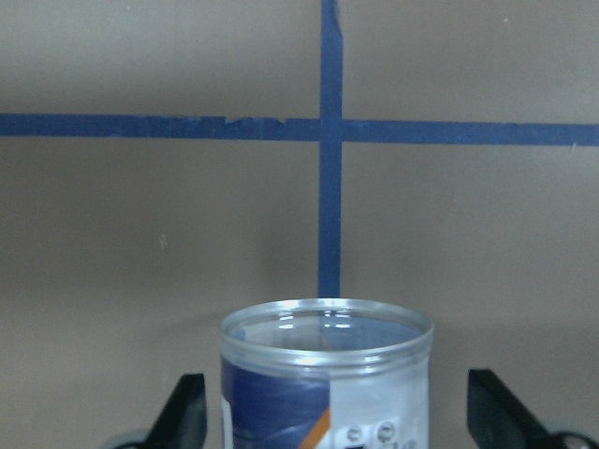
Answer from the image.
> What's the vertical misalignment between the gripper heading and the bucket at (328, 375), seen in the wrist cam in centimetres?
Up: 1.9 centimetres
> Give me the depth of the bucket. Report lengths in centimetres.
12.3 centimetres
> lateral offset of the bucket from the gripper fingers in centimetres?
Left: 0.4 centimetres
